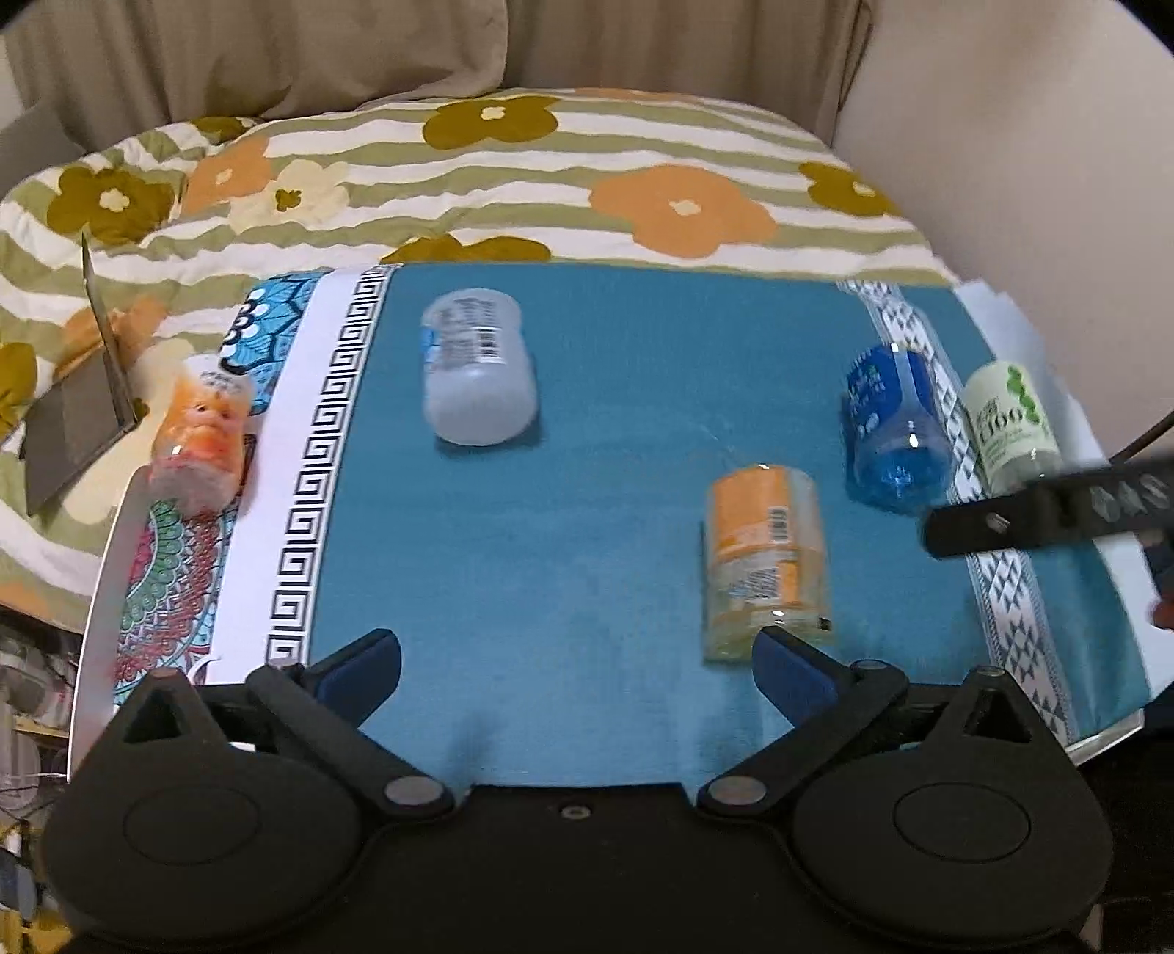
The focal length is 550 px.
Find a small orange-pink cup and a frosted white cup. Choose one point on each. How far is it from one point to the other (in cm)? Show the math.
Small orange-pink cup: at (201, 439), depth ~ 24.4 cm
Frosted white cup: at (478, 381), depth ~ 26.7 cm
Offset across the image ~ 15.5 cm
Depth offset = 26.7 - 24.4 = 2.3 cm
Distance = sqrt(offset across the image**2 + depth offset**2) = sqrt(15.5**2 + 2.3**2) = 15.7 cm
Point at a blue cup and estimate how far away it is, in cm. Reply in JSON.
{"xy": [890, 431], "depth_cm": 26.6}
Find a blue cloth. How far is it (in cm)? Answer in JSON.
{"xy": [601, 529], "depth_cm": 29.1}
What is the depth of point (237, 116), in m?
0.988
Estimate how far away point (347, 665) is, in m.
0.112
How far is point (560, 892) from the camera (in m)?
0.045
